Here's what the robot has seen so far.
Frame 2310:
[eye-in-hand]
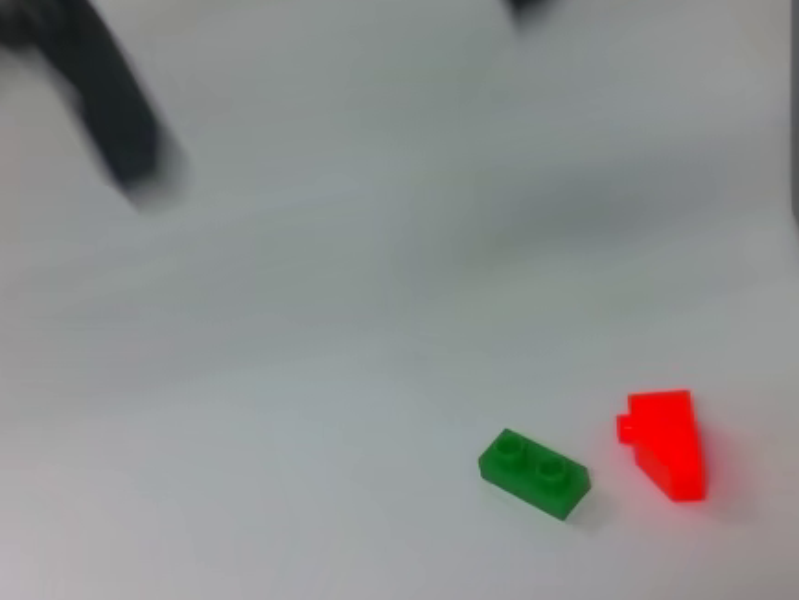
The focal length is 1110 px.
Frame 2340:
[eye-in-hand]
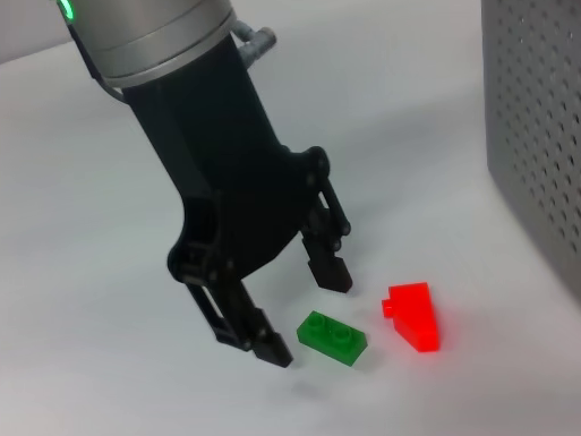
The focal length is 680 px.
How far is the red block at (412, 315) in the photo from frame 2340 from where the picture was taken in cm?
32.7

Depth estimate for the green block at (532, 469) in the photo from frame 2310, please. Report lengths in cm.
34.0

